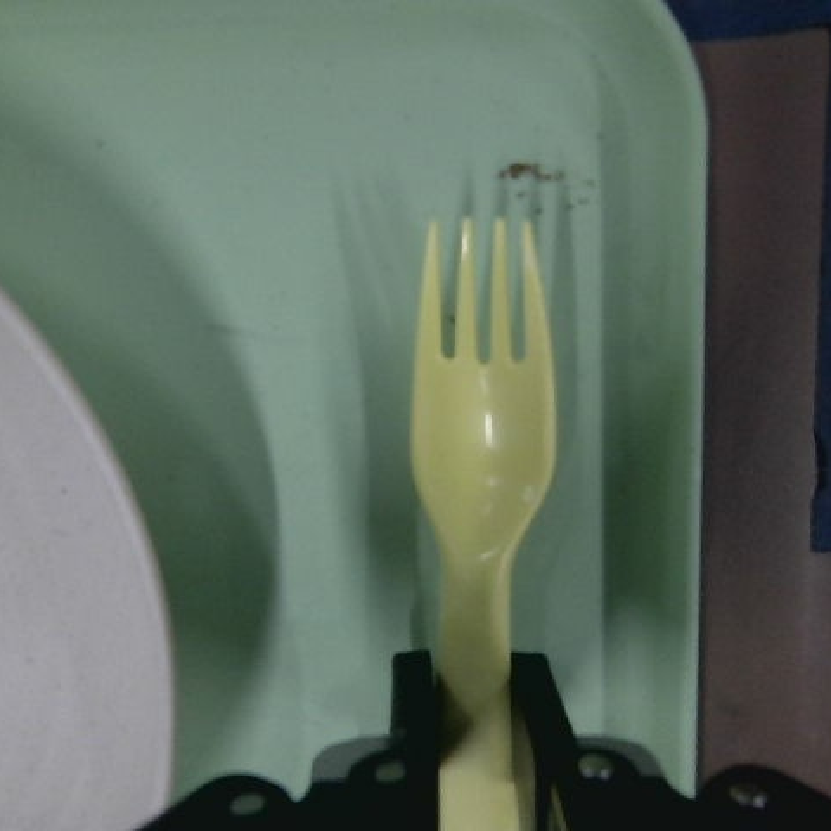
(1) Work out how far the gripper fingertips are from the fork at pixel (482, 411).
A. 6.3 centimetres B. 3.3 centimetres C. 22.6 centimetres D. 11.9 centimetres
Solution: A
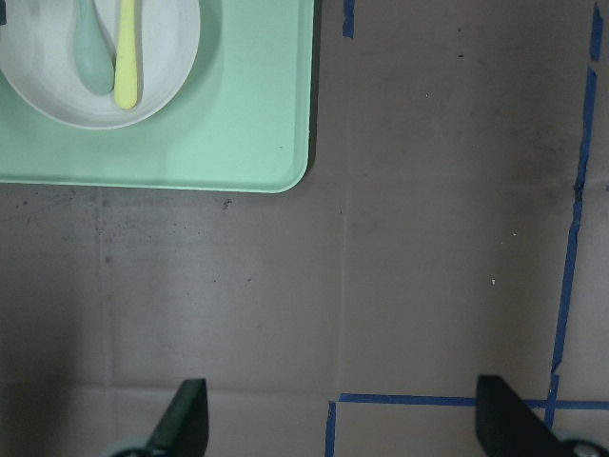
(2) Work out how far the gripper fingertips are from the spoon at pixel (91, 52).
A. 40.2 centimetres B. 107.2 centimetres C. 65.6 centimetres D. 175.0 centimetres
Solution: A
